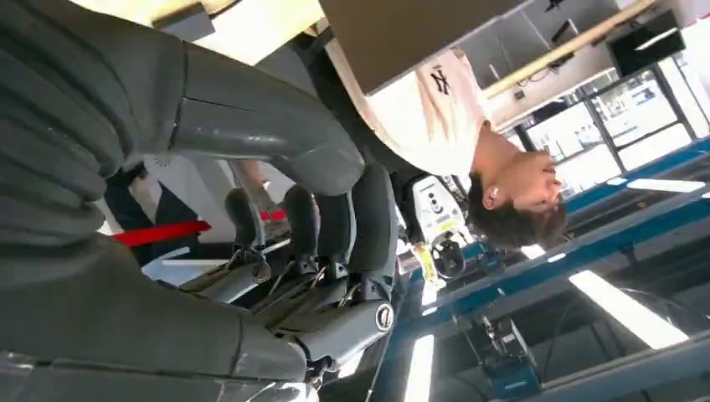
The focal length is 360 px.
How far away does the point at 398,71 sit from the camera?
309mm

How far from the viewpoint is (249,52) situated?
56.8cm
